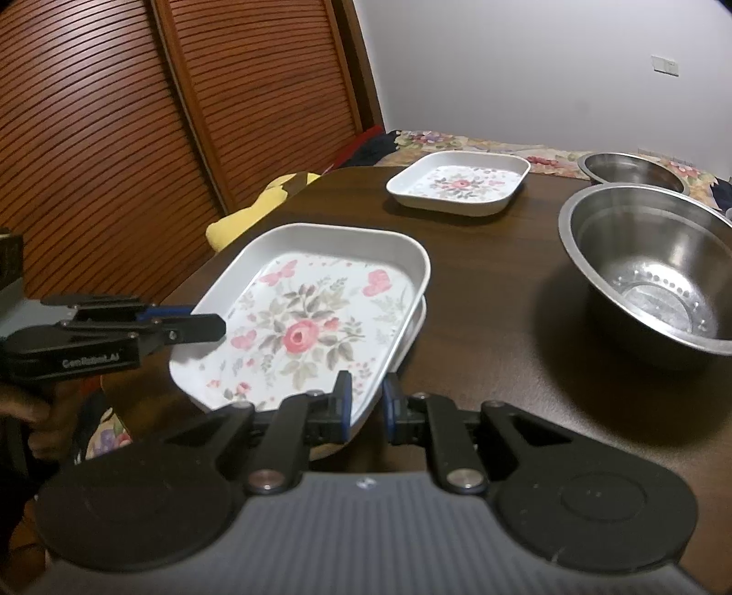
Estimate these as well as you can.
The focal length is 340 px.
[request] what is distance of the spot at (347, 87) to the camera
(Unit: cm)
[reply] approximately 119.4 cm
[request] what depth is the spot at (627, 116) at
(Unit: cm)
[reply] approximately 134.2 cm
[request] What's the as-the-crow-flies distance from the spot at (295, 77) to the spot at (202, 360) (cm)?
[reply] approximately 114.3 cm
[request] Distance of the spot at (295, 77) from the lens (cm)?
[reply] approximately 97.6 cm
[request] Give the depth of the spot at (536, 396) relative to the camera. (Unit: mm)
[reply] approximately 166 mm
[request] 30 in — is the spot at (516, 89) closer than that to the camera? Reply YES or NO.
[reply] NO
